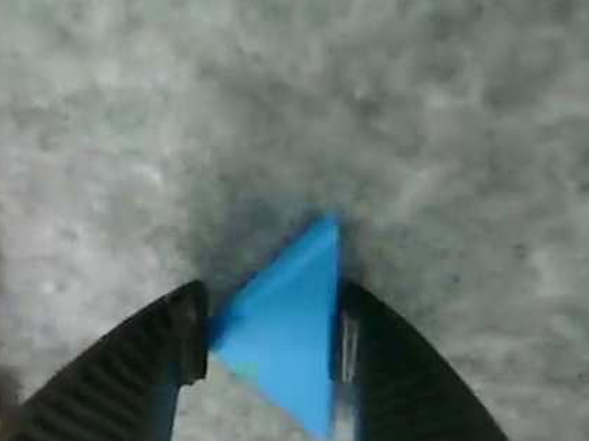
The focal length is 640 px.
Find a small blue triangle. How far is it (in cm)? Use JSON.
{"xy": [285, 332], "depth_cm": 11.2}
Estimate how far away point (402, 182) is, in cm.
10.6
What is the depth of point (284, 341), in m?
0.112
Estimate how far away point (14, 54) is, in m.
0.100
